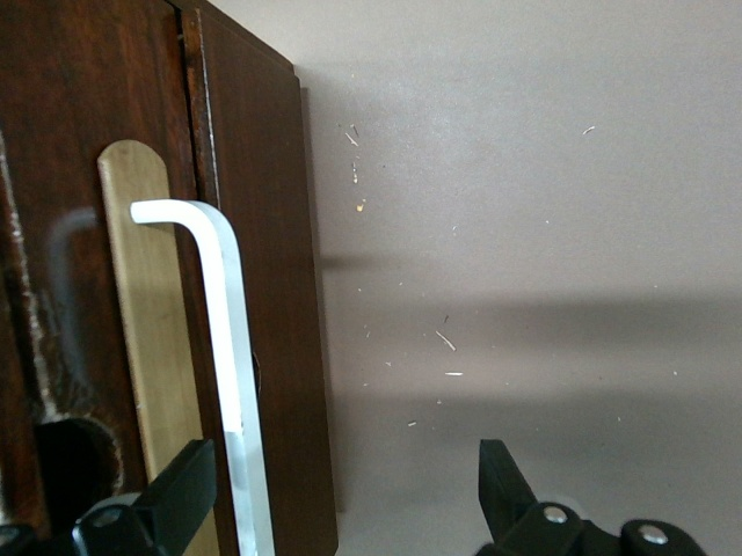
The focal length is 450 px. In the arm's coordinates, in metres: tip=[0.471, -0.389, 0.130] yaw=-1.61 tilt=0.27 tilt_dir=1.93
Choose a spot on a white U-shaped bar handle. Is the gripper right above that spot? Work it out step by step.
White U-shaped bar handle: at (210, 226)
Where the gripper would land: (412, 336)
Gap right in the picture ≈ -0.038 m
Gap up in the picture ≈ 0.084 m
Picture right, in the arm's axes = (cos(yaw), sin(yaw)) = (cos(-1.61), sin(-1.61)) = (-0.039, -0.999)
Picture up, in the arm's axes = (-sin(yaw), cos(yaw)) = (0.999, -0.039)
Move = gap right × picture right + gap up × picture up = -0.038 × (-0.039, -0.999) + 0.084 × (0.999, -0.039) = (0.085, 0.035) m
Target = tip + move = (0.471, -0.389) + (0.085, 0.035) = (0.556, -0.354) m
Distance to move = √(0.085² + 0.035²) = 0.092 m
Lined up (within 0.02 m)? 0.092 ≥ 0.02, so no
